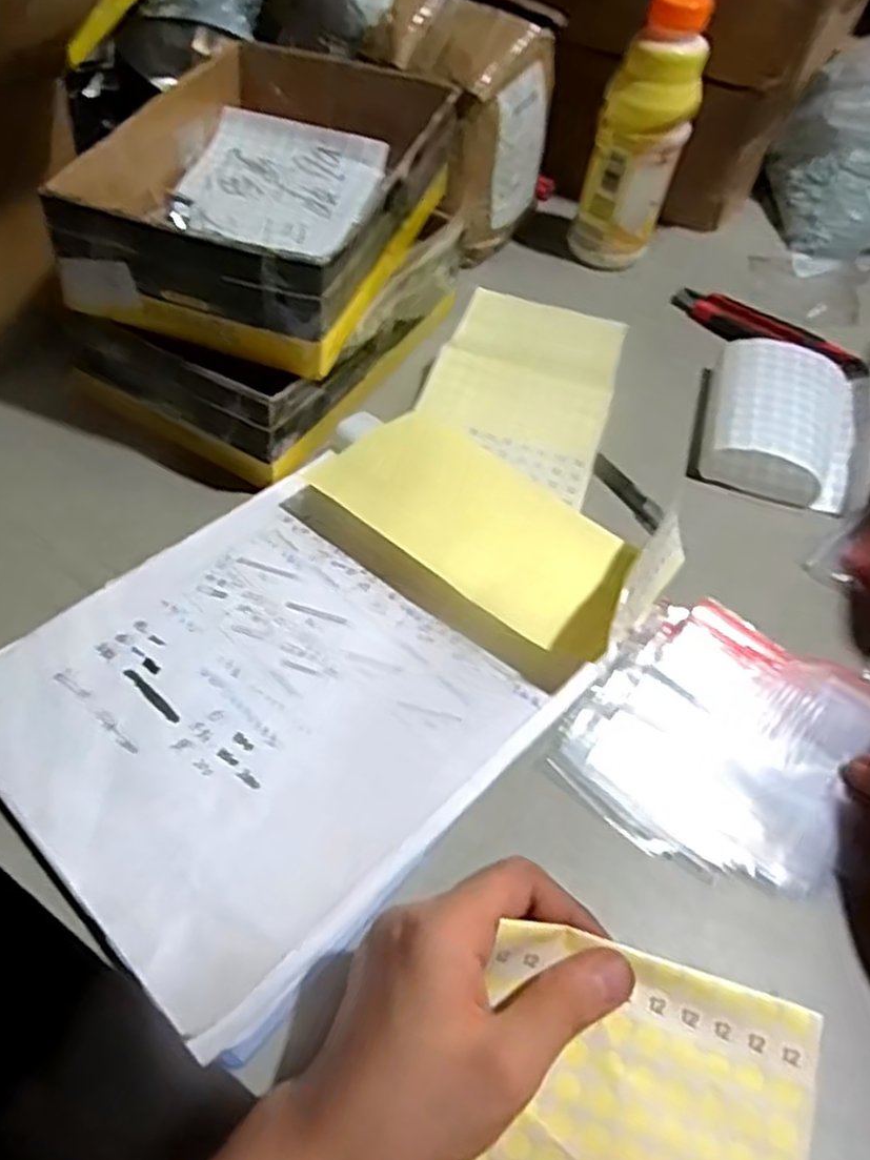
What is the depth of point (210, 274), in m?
0.491
